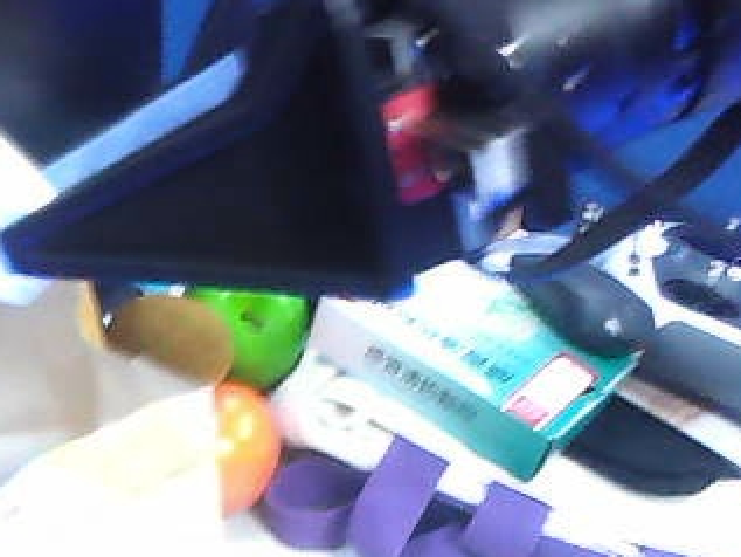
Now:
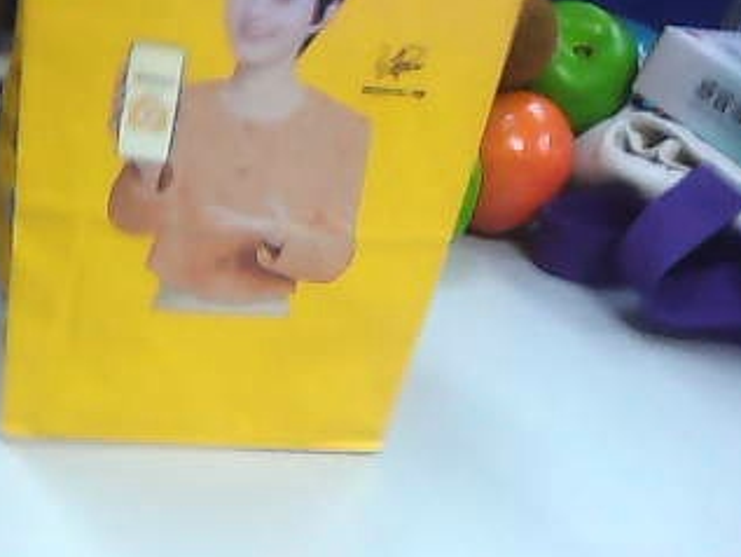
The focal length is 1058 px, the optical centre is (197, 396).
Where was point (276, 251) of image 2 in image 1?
out of view
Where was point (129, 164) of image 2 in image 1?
out of view
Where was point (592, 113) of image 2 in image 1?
[277, 372]
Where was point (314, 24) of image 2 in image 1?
out of view
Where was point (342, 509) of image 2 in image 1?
out of view
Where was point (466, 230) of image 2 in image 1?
hidden
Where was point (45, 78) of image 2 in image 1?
out of view
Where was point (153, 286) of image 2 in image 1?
out of view
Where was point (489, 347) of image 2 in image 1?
out of view
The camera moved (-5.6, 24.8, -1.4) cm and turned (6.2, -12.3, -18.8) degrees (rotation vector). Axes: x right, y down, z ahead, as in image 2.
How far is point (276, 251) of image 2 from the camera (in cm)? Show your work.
Same point in image 1: out of view, so can't triangulate
Depth by eye ≈ 35.6 cm
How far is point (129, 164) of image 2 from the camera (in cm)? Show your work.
Same point in image 1: out of view, so can't triangulate
Depth by eye ≈ 33.2 cm
